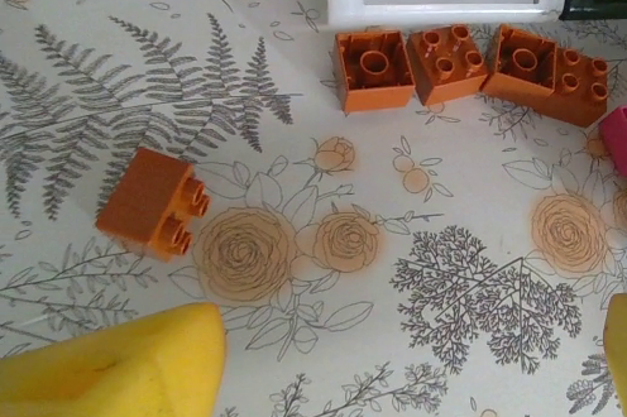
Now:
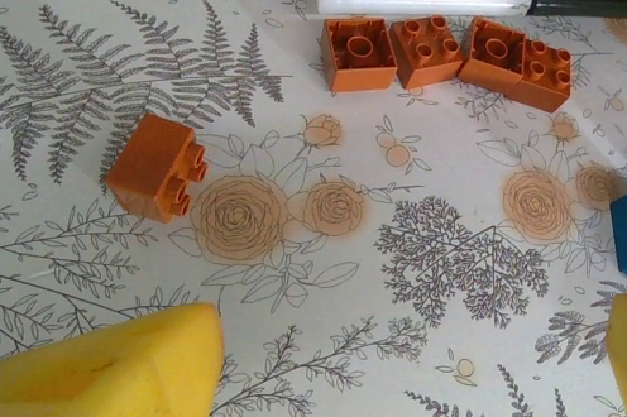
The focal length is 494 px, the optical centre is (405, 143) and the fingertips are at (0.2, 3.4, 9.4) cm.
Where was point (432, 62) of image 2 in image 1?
[454, 77]
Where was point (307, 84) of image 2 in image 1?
[319, 102]
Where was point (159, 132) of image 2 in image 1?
[155, 167]
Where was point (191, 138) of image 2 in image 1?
[189, 173]
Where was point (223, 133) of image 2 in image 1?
[227, 160]
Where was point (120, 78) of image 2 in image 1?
[119, 103]
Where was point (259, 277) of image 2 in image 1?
[266, 320]
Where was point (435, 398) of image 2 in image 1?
out of view
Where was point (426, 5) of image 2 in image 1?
[447, 14]
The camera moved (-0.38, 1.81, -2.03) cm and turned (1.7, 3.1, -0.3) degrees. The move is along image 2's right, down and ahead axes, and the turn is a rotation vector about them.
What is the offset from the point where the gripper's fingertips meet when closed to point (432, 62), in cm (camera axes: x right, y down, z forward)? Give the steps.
Same point in image 1: (454, 77)
Lens distortion: small
Corrected for the turn = (454, 77) rotated by (-1.7, -3.1, 0.3) degrees = (427, 92)
Shift in y = 92 - 62 = 30 px
Pixels from centre = 92 - 143 = -51 px
Depth = (focal length × move down - pixels from centre × move ahead) / shift = (494 × 1.81 - (-51) × (-2.03)) / 30 = (894.14 - 103.53) / 30 = 790.61 / 30 = 26.4 cm
Right of the camera = (x - centre x) × depth / focal length = (432 - 405) × 26.4 / 494 = 1.4 cm
Down from the camera = (y - centre y) × depth / focal length = (62 - 143) × 26.4 / 494 = -4.3 cm
Offset = (right, down, depth) - fingertips = (1.4, -4.3, 26.4) - (0.2, 3.4, 9.4) = (1.2, -7.7, 17.0) cm
If I closed now, would that point be between the fingertips? no
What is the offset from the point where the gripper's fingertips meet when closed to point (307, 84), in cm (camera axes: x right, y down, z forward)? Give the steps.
Same point in image 1: (319, 102)
Lens distortion: small
Corrected for the turn = (319, 102) rotated by (-1.7, -3.1, 0.3) degrees = (292, 116)
Shift in y = 116 - 84 = 32 px
Pixels from centre = 116 - 143 = -27 px
Depth = (focal length × move down - pixels from centre × move ahead) / shift = (494 × 1.81 - (-27) × (-2.03)) / 32 = (894.14 - 54.81) / 32 = 839.33 / 32 = 26.2 cm
Right of the camera = (x - centre x) × depth / focal length = (307 - 405) × 26.2 / 494 = -5.2 cm
Down from the camera = (y - centre y) × depth / focal length = (84 - 143) × 26.2 / 494 = -3.1 cm
Offset = (right, down, depth) - fingertips = (-5.2, -3.1, 26.2) - (0.2, 3.4, 9.4) = (-5.4, -6.5, 16.8) cm
If I closed now, would that point be between the fingertips? no
